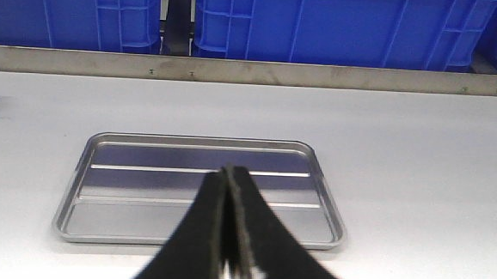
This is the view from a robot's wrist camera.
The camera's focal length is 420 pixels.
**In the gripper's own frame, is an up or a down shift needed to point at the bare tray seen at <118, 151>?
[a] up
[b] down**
b

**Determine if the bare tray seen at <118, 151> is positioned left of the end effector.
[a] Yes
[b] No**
a

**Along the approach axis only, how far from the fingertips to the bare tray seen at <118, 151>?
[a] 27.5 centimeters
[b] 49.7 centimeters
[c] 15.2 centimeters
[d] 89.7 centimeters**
a

